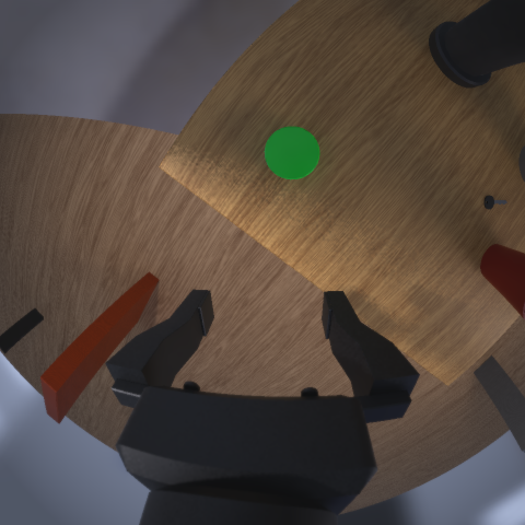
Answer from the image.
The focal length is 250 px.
wrist-cam end effector alignment to the key at x=492, y=201: Right 0.284 meters, up 0.057 meters.
the cup at x=520, y=279 fingertip range: 0.284 meters.
lateral correction for the cylinder: Right.
tool tip to the spot at pixel x=338, y=38: 0.279 meters.
